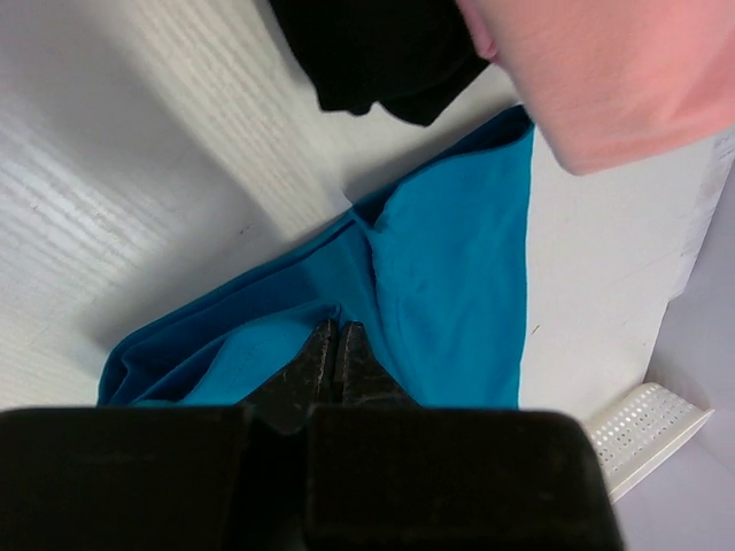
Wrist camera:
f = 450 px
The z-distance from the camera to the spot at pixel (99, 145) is 127 millimetres.
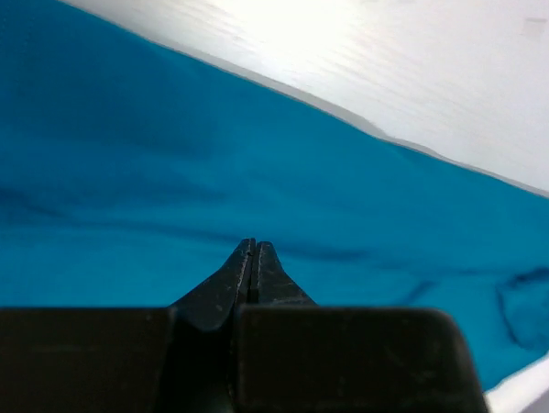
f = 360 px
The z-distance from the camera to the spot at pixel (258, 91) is 179 millimetres.
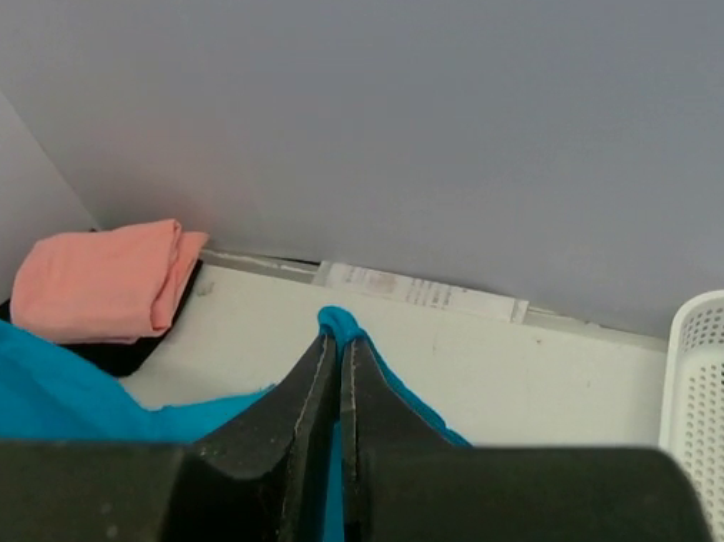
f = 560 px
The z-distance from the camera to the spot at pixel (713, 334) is 633 millimetres.
